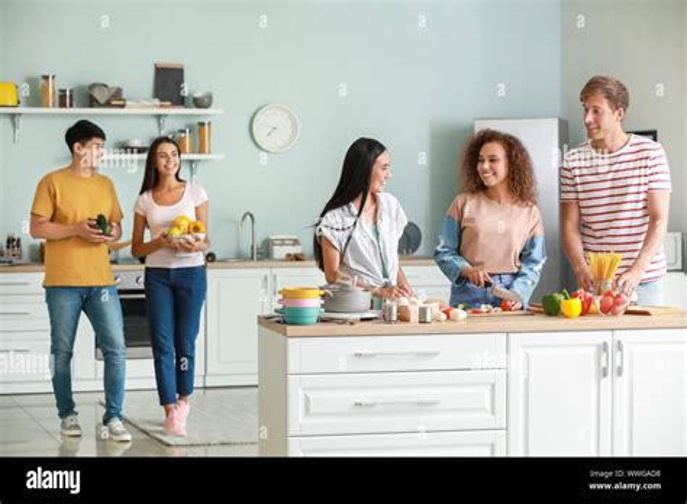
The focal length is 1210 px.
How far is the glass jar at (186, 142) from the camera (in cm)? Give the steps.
Opposite edges: (185, 128), (185, 153)
Real span ≈ 16.4 cm
Span in pixels = 153 − 128 = 25 px
Depth = focal length × real span ÷ span in pixels = 1210 × 16.4 ÷ 25 = 793.8 cm
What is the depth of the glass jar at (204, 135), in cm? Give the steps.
Opposite edges: (204, 120), (204, 154)
Real span ≈ 21.2 cm
Span in pixels = 154 − 120 = 34 px
Depth = focal length × real span ÷ span in pixels = 1210 × 21.2 ÷ 34 = 754.5 cm
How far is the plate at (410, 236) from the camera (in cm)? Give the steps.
Opposite edges: (414, 222), (402, 255)
Real span ≈ 23.2 cm
Span in pixels = √((414 − 402)² + (255 − 222)²) = 35 px
Depth = focal length × real span ÷ span in pixels = 1210 × 23.2 ÷ 35 = 802.1 cm
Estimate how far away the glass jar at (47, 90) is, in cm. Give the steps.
Opposite edges: (48, 73), (48, 107)
Real span ≈ 21.2 cm
Span in pixels = 107 − 73 = 34 px
Depth = focal length × real span ÷ span in pixels = 1210 × 21.2 ÷ 34 = 754.5 cm
